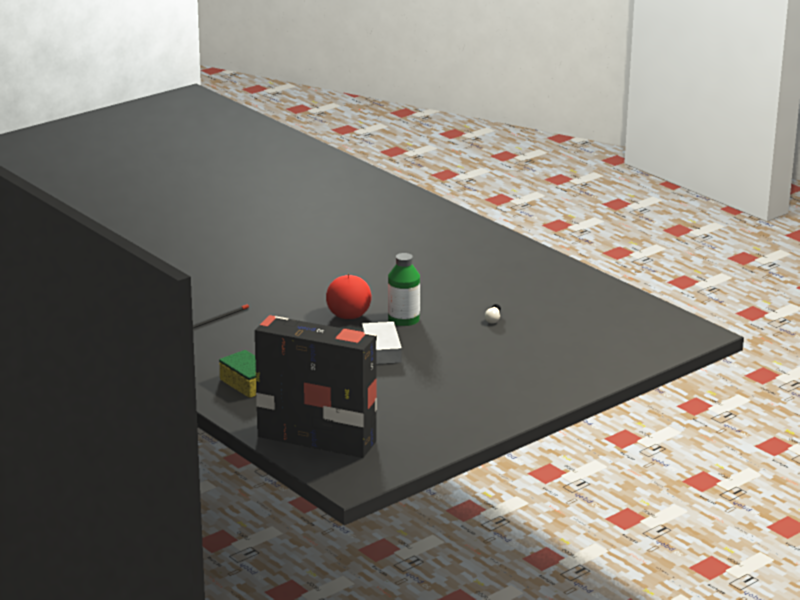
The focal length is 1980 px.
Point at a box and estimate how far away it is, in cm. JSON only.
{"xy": [316, 385], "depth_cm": 312.4}
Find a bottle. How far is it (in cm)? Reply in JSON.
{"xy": [404, 292], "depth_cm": 354.1}
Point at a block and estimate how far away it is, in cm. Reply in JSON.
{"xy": [385, 341], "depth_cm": 345.5}
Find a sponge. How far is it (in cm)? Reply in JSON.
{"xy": [239, 372], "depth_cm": 332.5}
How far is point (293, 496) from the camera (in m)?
4.181
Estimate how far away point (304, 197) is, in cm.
410.0
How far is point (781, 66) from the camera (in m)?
5.291
